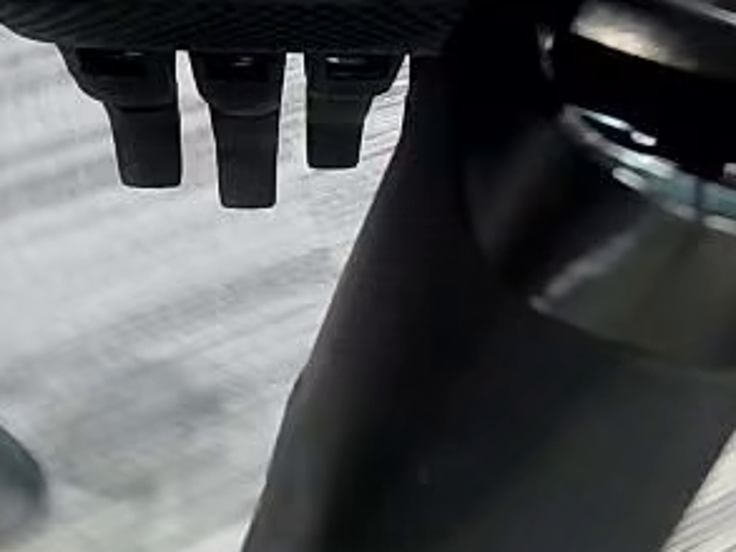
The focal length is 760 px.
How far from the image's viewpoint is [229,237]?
0.579 meters

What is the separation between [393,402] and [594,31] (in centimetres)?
3.9

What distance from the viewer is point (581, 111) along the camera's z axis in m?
0.060

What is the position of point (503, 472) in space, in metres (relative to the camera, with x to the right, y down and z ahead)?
(0.012, 0.018, 0.073)

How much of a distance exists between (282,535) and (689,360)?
5.4 centimetres

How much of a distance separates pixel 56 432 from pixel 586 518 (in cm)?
54.0

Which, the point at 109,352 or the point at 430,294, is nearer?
the point at 430,294

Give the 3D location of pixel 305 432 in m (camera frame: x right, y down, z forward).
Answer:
(-0.007, 0.018, 0.089)

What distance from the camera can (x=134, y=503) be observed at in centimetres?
57.0

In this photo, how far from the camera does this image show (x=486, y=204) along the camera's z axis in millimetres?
63

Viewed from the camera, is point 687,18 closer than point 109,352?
Yes

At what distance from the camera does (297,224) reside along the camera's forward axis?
0.594 m

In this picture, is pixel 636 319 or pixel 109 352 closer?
pixel 636 319

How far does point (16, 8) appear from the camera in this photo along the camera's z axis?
2.89 inches

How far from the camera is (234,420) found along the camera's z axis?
587 millimetres

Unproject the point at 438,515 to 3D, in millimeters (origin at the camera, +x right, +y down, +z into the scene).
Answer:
(7, 23, 79)

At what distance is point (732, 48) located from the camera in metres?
0.061

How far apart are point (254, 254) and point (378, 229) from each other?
1.685ft

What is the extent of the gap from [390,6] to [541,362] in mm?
36

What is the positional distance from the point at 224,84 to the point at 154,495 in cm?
50.2

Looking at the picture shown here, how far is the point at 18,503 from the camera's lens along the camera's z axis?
0.545m
